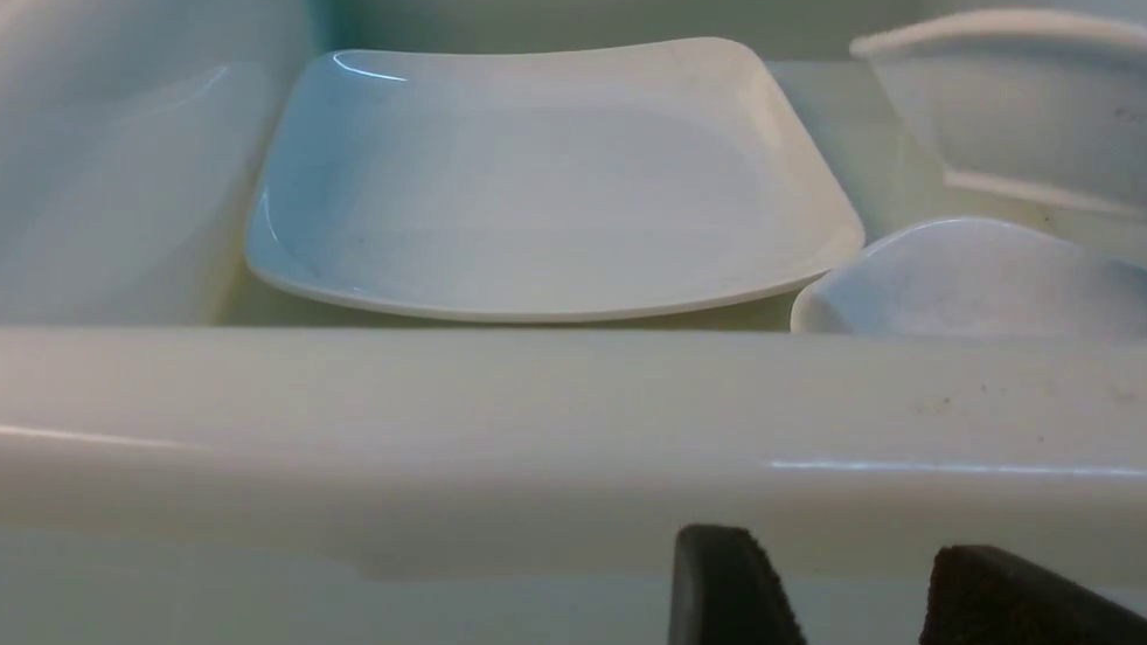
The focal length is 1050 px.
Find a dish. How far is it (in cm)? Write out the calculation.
Location: (589, 186)
Edge pixels: (257, 193), (830, 172)
Span in pixels = sqrt((830 - 257)^2 + (193 - 172)^2) = 573 px
Physical span ≈ 24.0 cm
Depth = focal length * physical span / span in pixels = 1050 * 24.0 / 573 = 44.0 cm
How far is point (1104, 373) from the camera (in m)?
0.13
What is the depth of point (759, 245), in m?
0.41
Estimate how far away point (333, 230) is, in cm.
42.7
